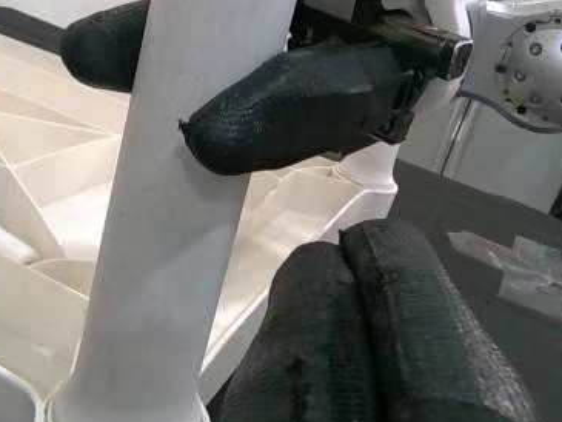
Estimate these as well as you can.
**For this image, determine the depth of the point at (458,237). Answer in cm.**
about 53.7 cm

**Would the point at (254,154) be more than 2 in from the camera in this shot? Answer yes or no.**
yes

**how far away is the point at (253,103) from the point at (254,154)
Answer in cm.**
about 1.1 cm

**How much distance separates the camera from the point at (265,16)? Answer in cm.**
about 14.6 cm

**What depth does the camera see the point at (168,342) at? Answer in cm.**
about 18.3 cm

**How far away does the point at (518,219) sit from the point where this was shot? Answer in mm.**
about 625 mm

